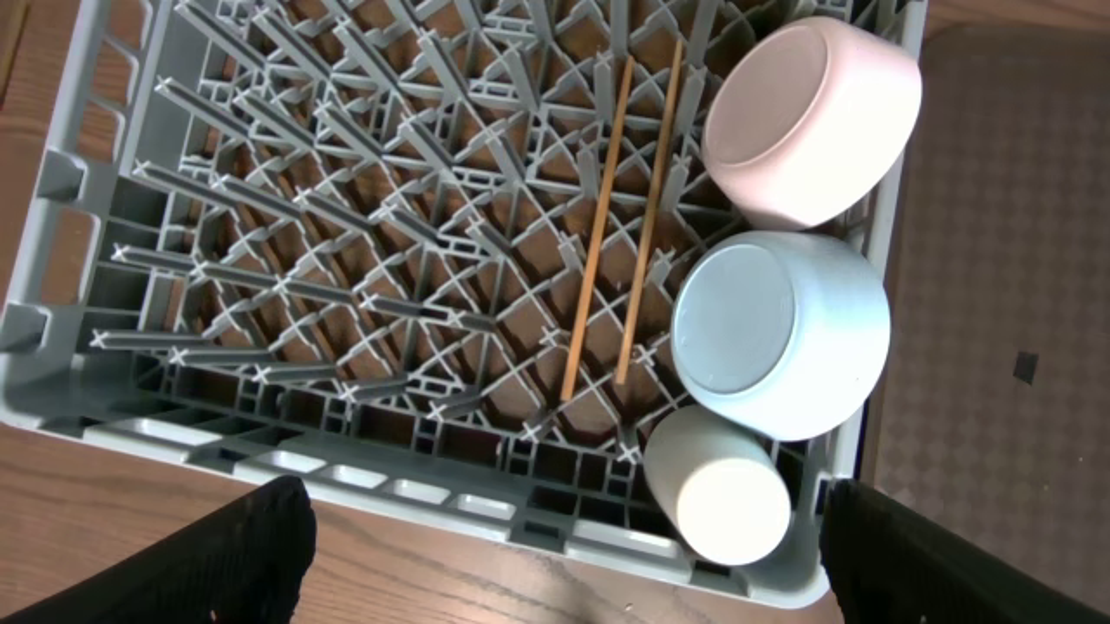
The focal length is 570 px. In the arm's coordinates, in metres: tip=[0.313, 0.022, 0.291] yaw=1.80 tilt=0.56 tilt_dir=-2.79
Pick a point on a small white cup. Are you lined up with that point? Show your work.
Small white cup: at (715, 482)
Where the gripper would land: (591, 405)
Gap right in the image ≈ 0.065 m
Gap up in the image ≈ -0.031 m
Image right, in the arm's axes = (cos(yaw), sin(yaw)) = (cos(1.80), sin(1.80)) = (-0.227, 0.974)
Image up, in the arm's axes = (-sin(yaw), cos(yaw)) = (-0.974, -0.227)
Move = gap right · image right + gap up · image up = 0.065 · (-0.227, 0.974) + (-0.031) · (-0.974, -0.227) = (0.015, 0.070) m
New position = tip + move = (0.313, 0.022) + (0.015, 0.070) = (0.328, 0.092) m
Distance to move = √(0.015² + 0.070²) = 0.072 m
Lined up (within 0.02 m)? 0.072 ≥ 0.02, so no
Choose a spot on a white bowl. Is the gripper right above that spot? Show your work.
White bowl: at (781, 323)
Where the gripper would land: (591, 405)
Gap right in the image ≈ 0.094 m
Gap up in the image ≈ 0.048 m
Image right, in the arm's axes = (cos(yaw), sin(yaw)) = (cos(1.80), sin(1.80)) = (-0.227, 0.974)
Image up, in the arm's axes = (-sin(yaw), cos(yaw)) = (-0.974, -0.227)
Move = gap right · image right + gap up · image up = 0.094 · (-0.227, 0.974) + 0.048 · (-0.974, -0.227) = (-0.068, 0.081) m
New position = tip + move = (0.313, 0.022) + (-0.068, 0.081) = (0.245, 0.103) m
Distance to move = √((-0.068)² + 0.081²) = 0.106 m
Lined up (within 0.02 m)? 0.106 ≥ 0.02, so no
